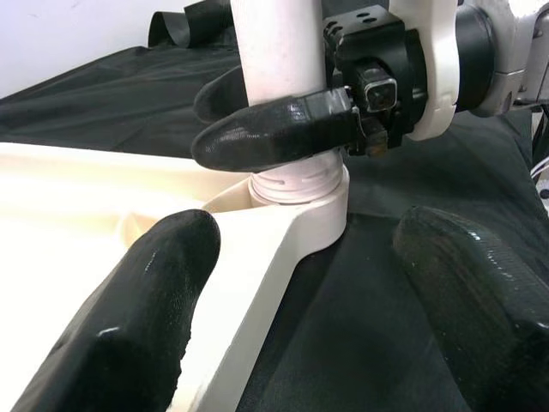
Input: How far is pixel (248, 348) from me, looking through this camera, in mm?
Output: Seen from the camera, pixel (248, 348) lies at a depth of 137 mm.
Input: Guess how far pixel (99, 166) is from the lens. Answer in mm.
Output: The camera sees pixel (99, 166) at a depth of 217 mm.
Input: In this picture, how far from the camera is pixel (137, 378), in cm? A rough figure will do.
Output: The z-distance from the camera to pixel (137, 378) is 6 cm.
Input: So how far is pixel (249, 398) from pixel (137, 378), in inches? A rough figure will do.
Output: The 3D distance between pixel (249, 398) and pixel (137, 378) comes to 3 in.
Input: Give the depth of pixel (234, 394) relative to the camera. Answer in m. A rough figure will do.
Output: Relative to the camera, pixel (234, 394) sits at a depth of 0.13 m.
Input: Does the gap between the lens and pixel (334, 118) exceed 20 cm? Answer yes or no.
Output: No.
